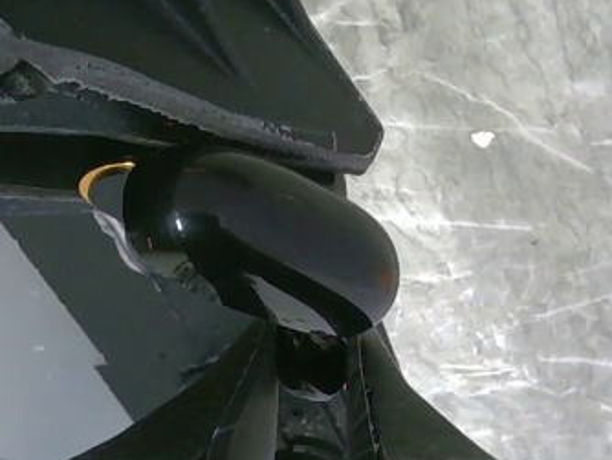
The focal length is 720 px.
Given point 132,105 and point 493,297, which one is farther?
point 493,297

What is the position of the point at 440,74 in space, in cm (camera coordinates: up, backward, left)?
(6.6, -30.4, -5.7)

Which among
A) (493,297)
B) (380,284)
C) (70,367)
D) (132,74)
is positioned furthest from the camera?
(70,367)

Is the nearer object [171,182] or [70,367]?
[171,182]

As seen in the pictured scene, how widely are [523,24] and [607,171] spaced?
86 millimetres

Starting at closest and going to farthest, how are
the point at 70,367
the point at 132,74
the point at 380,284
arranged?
the point at 132,74, the point at 380,284, the point at 70,367

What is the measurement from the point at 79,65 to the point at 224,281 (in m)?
0.037

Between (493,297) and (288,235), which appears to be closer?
(288,235)

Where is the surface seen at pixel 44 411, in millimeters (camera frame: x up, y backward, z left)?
(-109, -435, 156)

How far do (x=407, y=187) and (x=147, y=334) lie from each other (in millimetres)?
162

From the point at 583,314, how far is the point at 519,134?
0.121 m

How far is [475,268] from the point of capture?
36.5 cm

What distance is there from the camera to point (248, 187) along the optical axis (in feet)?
0.346

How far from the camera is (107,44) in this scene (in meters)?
0.102

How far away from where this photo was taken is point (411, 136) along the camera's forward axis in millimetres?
321

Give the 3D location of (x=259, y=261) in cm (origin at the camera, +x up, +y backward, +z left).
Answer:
(-0.5, -10.7, 0.7)

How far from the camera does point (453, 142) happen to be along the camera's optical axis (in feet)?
1.057

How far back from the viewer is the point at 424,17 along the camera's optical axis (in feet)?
0.948

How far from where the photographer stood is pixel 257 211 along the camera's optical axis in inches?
4.15

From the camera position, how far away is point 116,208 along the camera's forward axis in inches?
4.89

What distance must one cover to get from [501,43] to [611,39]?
0.045m

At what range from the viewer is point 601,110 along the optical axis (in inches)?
12.23

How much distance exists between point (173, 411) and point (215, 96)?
4.8 cm
